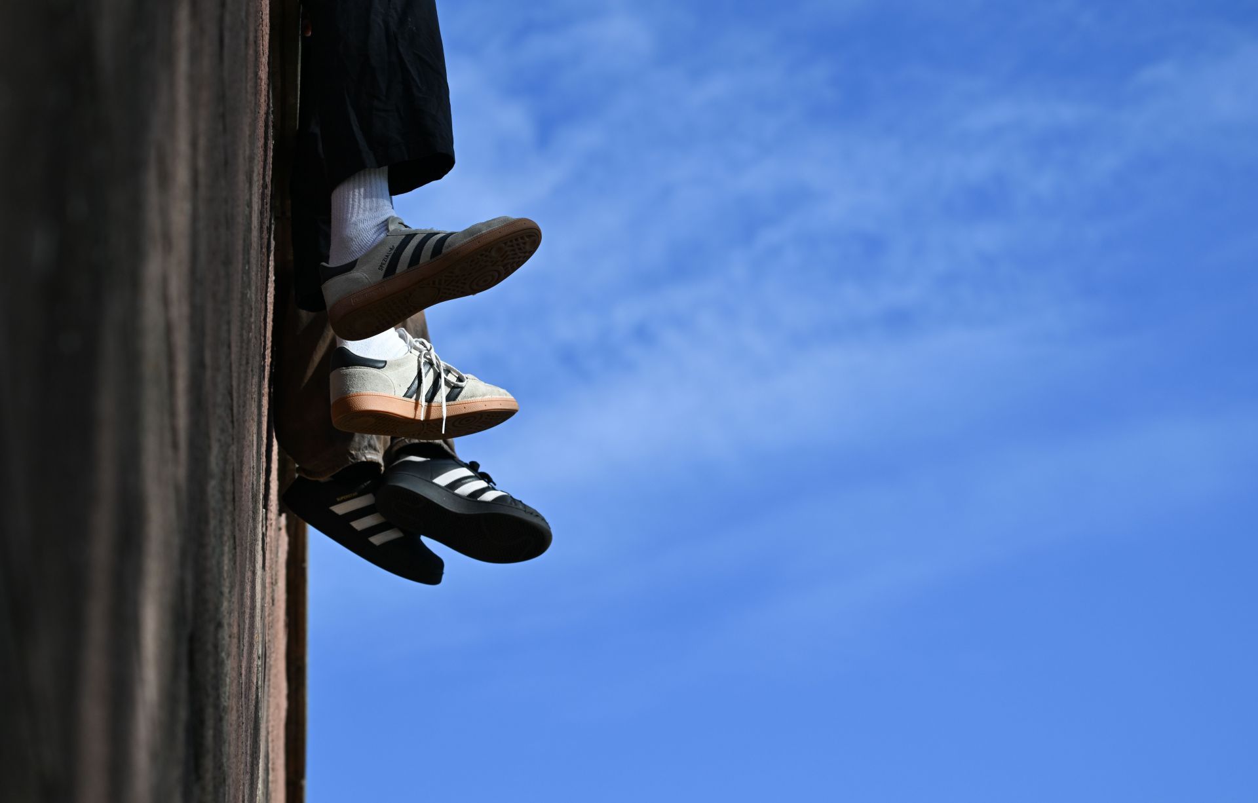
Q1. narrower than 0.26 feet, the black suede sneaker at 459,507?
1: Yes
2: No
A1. 2: No

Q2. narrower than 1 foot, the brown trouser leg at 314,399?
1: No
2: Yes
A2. 2: Yes

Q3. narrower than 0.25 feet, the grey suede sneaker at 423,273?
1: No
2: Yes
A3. 1: No

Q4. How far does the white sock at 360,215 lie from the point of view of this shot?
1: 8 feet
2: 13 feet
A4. 1: 8 feet

